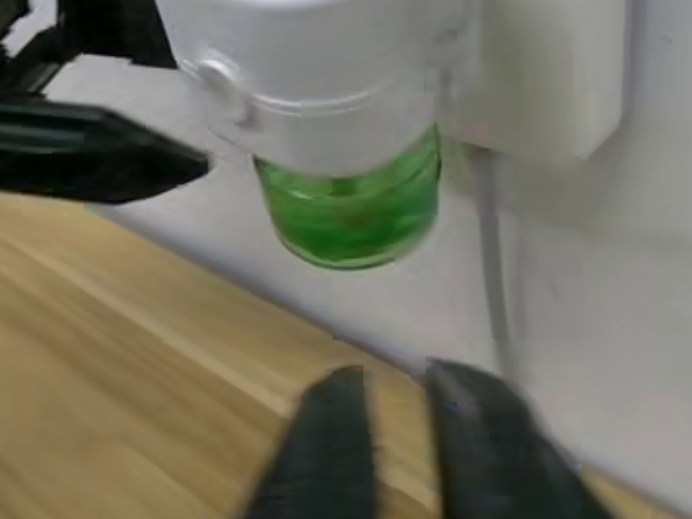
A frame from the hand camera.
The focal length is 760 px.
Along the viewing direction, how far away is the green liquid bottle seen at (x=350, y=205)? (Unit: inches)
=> About 6.4 inches.
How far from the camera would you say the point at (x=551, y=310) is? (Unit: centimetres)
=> The point at (x=551, y=310) sits about 29.8 centimetres away.
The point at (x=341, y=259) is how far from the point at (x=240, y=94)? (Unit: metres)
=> Looks like 0.056 metres.
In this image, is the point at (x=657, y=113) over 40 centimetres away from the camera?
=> nope
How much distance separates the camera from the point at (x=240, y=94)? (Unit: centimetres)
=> It's roughly 13.4 centimetres from the lens.
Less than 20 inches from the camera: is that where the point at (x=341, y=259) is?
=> yep
